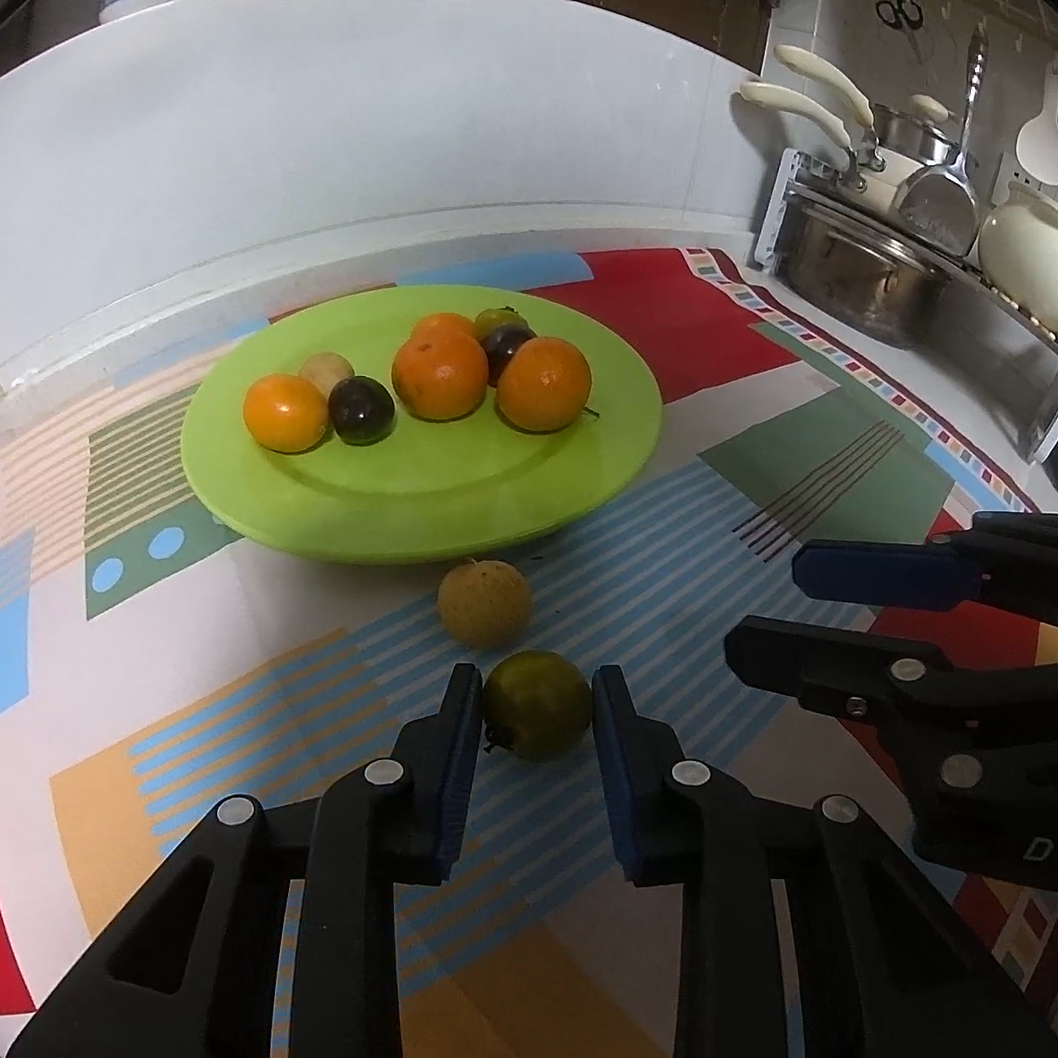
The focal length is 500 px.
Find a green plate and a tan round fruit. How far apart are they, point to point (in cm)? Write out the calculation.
Green plate: pixel (421, 538), depth ≈ 15.2 cm
Tan round fruit: pixel (483, 605), depth ≈ 13.5 cm
Offset in the image plane ≈ 2.8 cm
Depth offset = 15.2 - 13.5 = 1.7 cm
Distance = sqrt(offset in the image plane^2 + depth offset^2) = sqrt(2.8^2 + 1.7^2) = 3.3 cm
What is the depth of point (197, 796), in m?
0.105
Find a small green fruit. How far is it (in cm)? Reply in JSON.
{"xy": [535, 714], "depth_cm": 11.2}
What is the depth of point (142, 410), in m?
0.204
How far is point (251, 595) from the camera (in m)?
0.150
